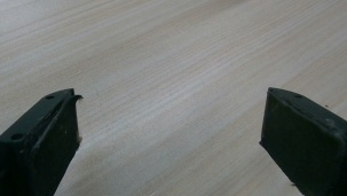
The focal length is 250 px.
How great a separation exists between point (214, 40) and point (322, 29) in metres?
0.090

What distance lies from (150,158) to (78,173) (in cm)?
3.6

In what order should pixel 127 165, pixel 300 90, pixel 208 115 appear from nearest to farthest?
pixel 127 165 → pixel 208 115 → pixel 300 90

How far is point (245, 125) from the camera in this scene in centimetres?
14.6

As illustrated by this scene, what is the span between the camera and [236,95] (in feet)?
0.507

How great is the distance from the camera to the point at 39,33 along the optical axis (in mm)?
148

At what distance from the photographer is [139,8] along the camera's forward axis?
17.4cm

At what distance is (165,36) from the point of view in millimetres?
166

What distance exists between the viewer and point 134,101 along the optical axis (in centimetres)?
14.0

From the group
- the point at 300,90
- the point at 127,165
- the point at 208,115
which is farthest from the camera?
the point at 300,90

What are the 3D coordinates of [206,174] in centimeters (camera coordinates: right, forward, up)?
(1.6, 12.9, -3.8)

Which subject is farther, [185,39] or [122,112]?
[185,39]

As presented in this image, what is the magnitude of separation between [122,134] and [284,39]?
0.442 feet

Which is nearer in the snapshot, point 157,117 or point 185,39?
point 157,117

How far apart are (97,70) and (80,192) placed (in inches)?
2.65

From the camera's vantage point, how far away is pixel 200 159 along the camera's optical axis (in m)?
0.132

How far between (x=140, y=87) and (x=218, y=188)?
2.65 inches

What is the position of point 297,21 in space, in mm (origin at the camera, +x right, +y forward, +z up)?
(95, 197, 59)

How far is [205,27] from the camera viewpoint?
17.6 centimetres

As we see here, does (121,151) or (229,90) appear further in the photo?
(229,90)

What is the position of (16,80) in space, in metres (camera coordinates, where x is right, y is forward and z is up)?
(-0.088, 0.132, 0.010)

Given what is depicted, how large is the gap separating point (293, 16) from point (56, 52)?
0.581ft

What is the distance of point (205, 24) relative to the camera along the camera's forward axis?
7.01 inches
